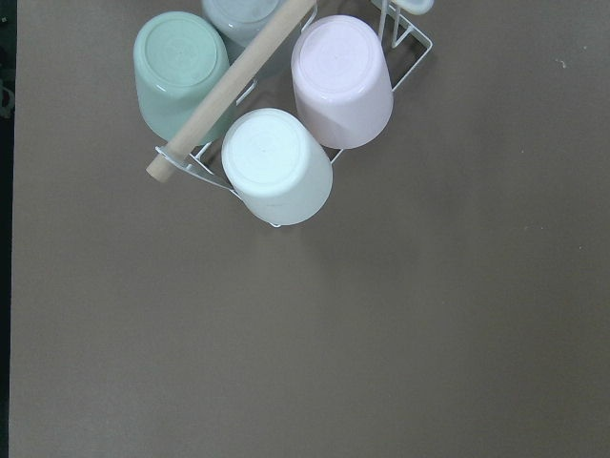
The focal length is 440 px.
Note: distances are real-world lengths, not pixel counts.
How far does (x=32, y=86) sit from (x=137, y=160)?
0.130 metres

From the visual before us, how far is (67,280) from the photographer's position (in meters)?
0.445

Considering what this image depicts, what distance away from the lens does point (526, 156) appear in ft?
1.401

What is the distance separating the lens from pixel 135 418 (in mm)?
445

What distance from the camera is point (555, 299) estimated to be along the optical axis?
0.429 meters

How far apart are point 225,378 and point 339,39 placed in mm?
330

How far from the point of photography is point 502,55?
1.396 ft

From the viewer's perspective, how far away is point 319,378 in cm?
43.9

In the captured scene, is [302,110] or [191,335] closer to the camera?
[302,110]

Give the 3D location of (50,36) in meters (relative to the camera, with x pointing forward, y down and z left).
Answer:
(0.442, -0.195, 0.255)

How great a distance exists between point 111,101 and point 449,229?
14.02 inches

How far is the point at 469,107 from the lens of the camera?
16.86 inches

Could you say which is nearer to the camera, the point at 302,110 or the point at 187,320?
the point at 302,110

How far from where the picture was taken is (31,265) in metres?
0.446

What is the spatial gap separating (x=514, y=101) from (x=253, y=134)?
28.5cm

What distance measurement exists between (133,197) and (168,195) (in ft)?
0.114

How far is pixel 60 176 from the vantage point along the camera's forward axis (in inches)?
17.47

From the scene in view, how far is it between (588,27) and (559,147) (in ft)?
0.388

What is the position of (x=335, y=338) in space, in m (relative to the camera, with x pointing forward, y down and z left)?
(0.438, 0.105, -0.030)

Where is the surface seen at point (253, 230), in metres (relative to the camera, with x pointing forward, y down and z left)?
(0.439, -0.001, 0.052)
